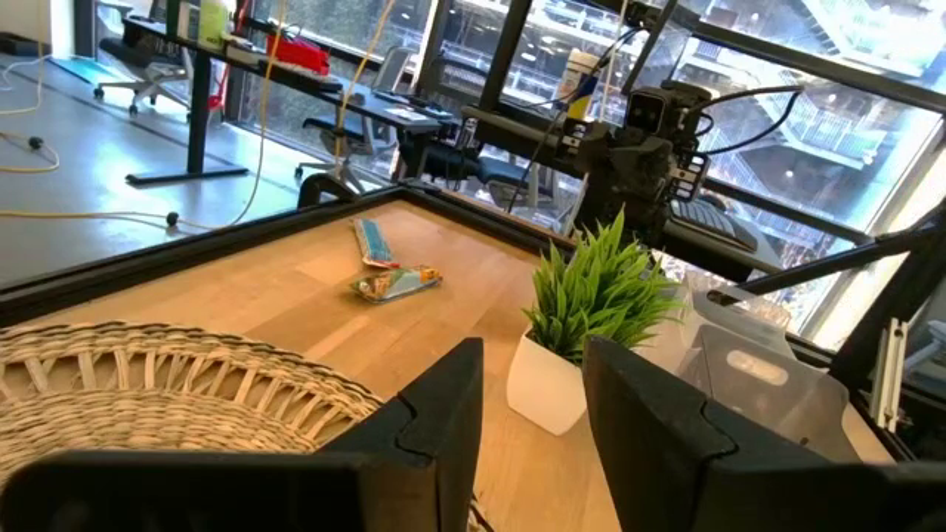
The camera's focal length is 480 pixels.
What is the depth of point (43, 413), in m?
0.249
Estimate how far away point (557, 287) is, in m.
0.344
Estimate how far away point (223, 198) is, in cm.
273.6
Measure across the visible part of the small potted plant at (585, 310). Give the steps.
True size: about 16.1 cm
Opposite edges: (507, 400), (642, 245)
Size in pixels = sqrt((642 - 507)^2 + (400 - 245)^2) = 206 px
